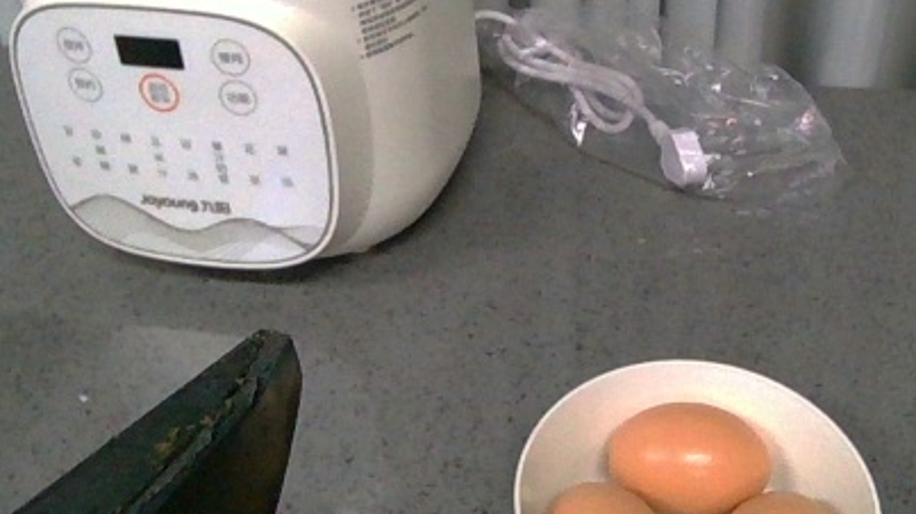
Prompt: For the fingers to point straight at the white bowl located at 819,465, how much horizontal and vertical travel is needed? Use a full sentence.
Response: To point right at the white bowl located at 819,465, I need to shift 0.077 m right and 0.184 m down.

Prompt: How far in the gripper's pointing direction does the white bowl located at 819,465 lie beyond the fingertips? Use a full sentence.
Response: Measured along the approach axis, the fingertips are short of the white bowl located at 819,465 by 0.146 m.

